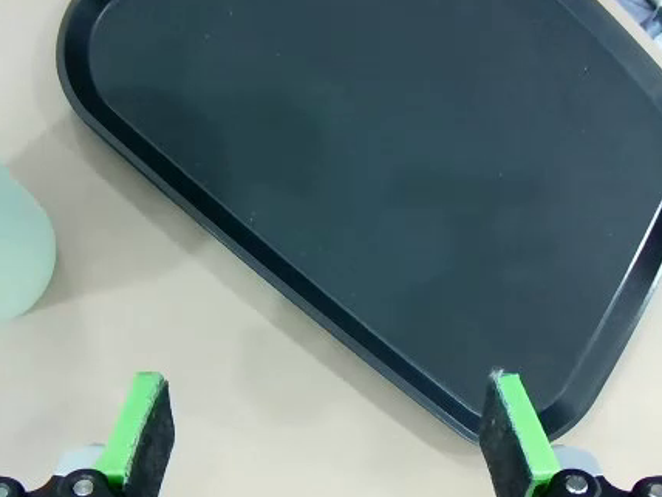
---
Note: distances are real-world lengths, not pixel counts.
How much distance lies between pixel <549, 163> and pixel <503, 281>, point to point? Best guess: 74 millimeters.
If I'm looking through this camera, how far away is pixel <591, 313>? Roughly 291 millimeters from the viewpoint.
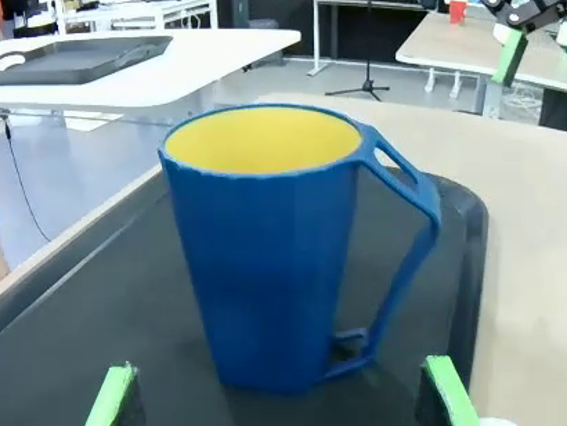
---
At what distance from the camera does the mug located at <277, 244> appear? About 176 millimeters from the camera.
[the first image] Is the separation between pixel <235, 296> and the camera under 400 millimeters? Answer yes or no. yes
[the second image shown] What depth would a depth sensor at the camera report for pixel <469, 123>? Approximately 553 millimeters.
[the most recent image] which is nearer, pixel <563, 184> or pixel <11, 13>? Pixel <563, 184> is in front.
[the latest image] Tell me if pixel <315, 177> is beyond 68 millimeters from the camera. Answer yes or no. yes
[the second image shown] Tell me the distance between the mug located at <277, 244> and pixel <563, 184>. Best guess: 360 millimeters.
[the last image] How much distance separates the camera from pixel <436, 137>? It's 513 millimeters away.
